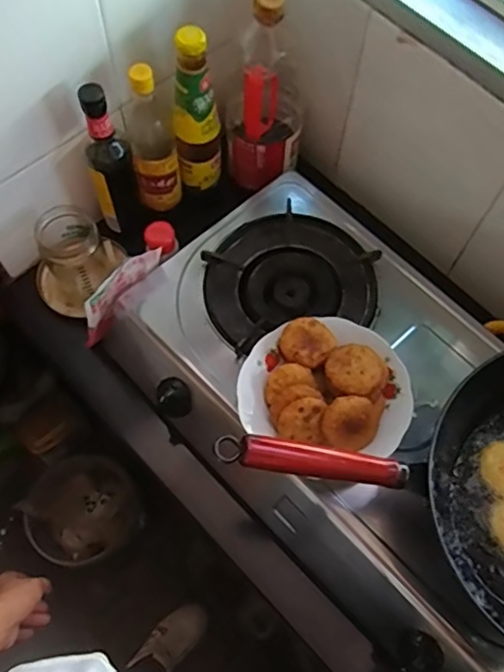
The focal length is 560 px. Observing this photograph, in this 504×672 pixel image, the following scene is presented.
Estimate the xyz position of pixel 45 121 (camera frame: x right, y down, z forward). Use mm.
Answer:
(-255, -260, 739)

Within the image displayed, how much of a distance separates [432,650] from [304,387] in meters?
0.32

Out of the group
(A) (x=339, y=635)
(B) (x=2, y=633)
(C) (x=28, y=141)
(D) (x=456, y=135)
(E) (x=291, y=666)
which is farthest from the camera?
(E) (x=291, y=666)

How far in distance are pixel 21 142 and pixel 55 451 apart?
713 mm

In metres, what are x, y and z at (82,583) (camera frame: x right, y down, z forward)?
(-0.379, 0.555, 1.207)

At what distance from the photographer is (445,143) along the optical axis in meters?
0.86

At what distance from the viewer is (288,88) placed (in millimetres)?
827

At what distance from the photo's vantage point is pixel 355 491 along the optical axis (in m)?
0.74

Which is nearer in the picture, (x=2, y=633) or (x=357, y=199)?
(x=2, y=633)

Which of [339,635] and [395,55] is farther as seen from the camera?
[339,635]

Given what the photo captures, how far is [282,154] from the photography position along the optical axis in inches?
34.05

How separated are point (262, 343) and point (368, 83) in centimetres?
39.9

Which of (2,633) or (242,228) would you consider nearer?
(2,633)

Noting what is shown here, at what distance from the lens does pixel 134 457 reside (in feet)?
4.17

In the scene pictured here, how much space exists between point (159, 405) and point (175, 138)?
0.37 metres

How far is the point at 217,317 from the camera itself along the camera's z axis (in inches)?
29.25

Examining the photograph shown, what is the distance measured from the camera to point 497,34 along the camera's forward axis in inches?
26.53

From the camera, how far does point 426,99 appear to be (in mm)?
821

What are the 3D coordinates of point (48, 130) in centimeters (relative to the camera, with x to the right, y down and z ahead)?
(-25.5, -25.4, 74.9)

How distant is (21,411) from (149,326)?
2.045 feet

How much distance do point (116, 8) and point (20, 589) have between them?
2.201 ft

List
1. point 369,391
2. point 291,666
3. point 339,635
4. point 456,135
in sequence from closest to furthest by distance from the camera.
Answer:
point 369,391
point 456,135
point 339,635
point 291,666

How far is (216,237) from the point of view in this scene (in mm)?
794
